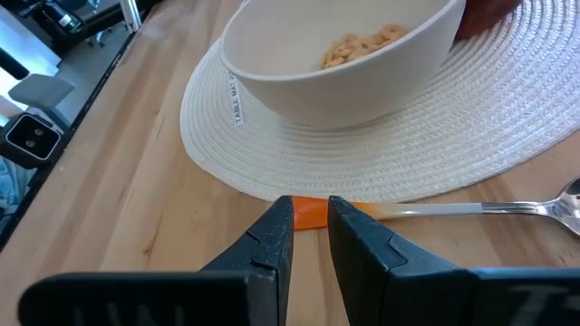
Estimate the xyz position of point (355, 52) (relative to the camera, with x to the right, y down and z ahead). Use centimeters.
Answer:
(4.6, -7.7, 20.3)

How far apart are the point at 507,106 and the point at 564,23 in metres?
0.081

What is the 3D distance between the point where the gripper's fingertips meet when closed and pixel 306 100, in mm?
64

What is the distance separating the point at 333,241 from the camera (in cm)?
9.7

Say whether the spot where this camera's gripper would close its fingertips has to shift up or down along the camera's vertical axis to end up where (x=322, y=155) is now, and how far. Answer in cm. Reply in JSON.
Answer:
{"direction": "up", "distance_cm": 2.4}

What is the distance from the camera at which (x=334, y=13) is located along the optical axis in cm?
21.8

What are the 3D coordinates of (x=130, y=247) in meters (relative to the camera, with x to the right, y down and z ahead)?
(-0.115, 0.061, 0.211)

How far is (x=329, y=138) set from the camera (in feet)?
0.658

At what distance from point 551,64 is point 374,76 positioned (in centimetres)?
12.4

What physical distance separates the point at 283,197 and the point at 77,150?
0.332 meters

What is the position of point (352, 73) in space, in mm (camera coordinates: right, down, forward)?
(28, -40, 129)

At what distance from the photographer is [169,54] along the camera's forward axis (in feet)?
1.323

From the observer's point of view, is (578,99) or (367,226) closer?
(367,226)

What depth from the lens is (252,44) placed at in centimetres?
21.3

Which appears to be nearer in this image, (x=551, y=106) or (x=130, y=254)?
(x=551, y=106)

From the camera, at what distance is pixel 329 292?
0.144 meters

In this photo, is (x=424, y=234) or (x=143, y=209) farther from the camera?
(x=143, y=209)

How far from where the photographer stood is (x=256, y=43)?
0.215m

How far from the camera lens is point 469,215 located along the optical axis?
5.56 inches

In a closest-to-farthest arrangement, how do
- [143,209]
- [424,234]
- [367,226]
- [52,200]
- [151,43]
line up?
[367,226] → [424,234] → [143,209] → [52,200] → [151,43]

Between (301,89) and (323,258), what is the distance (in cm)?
8.8

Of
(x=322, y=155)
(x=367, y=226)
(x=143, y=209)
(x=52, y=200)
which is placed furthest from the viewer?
(x=52, y=200)

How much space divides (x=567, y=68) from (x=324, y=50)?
0.494 feet

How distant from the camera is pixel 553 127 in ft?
0.489

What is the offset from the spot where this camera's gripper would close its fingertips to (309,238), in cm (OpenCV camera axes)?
(0.1, 2.4, 5.6)

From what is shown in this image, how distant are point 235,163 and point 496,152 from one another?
0.536ft

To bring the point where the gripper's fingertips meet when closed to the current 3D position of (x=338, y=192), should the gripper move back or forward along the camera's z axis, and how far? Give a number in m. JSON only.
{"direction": "forward", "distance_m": 0.063}
